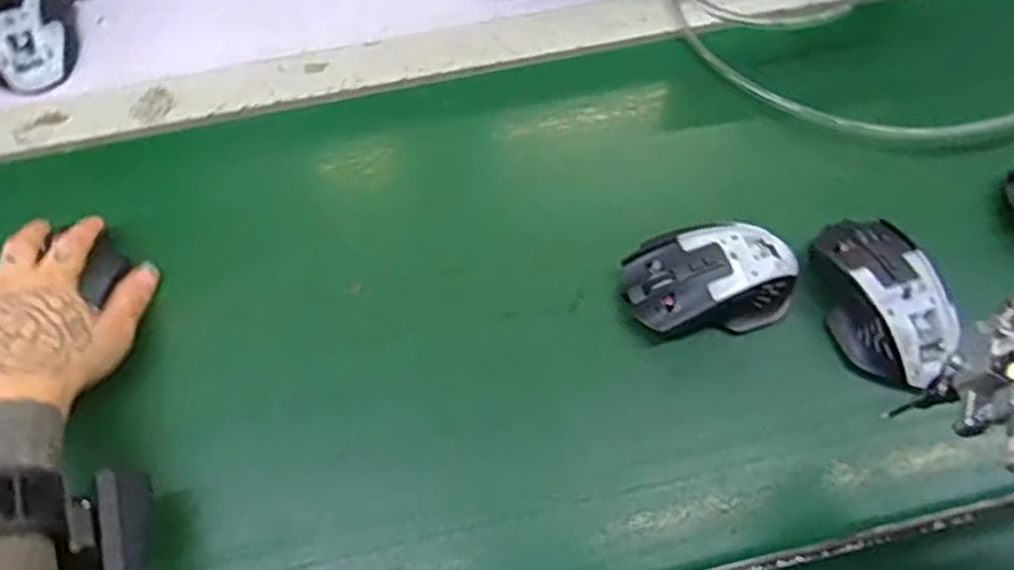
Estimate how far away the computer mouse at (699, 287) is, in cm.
48.6
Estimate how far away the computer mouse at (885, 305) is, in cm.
47.8
